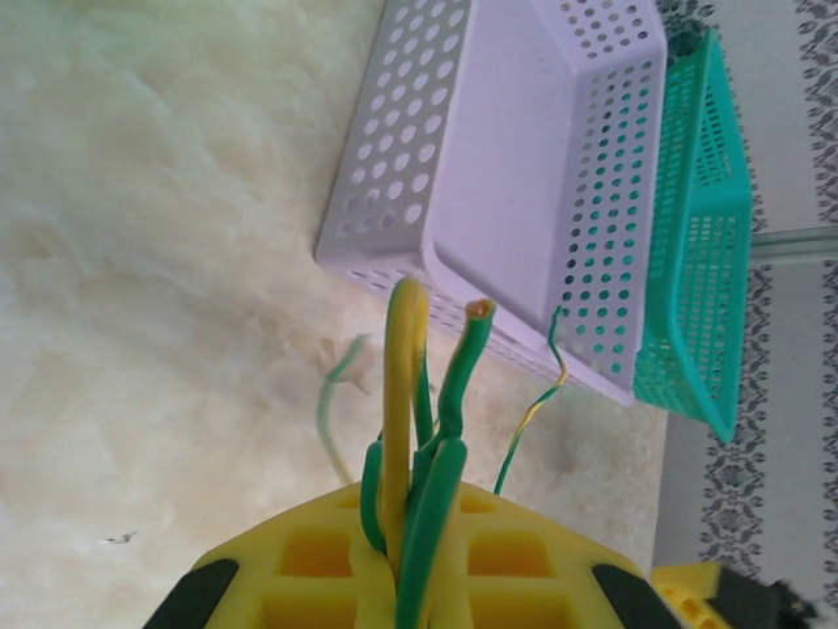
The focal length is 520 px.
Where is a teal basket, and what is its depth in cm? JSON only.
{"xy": [701, 262], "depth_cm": 63.7}
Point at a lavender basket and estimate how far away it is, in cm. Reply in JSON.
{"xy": [524, 157], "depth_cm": 42.0}
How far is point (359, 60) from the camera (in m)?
0.286
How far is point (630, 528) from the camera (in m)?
0.597
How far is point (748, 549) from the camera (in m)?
0.665
